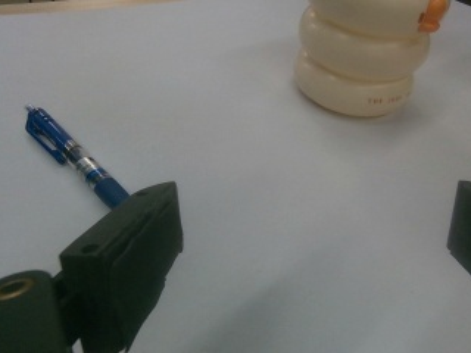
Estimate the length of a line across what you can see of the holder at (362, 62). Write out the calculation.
True span ~ 9.7 cm
Opposite edges: (296, 58), (424, 58)
Span in pixels = 424 - 296 = 128 px
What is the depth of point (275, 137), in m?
0.231
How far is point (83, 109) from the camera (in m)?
0.226
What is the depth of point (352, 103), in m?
0.243
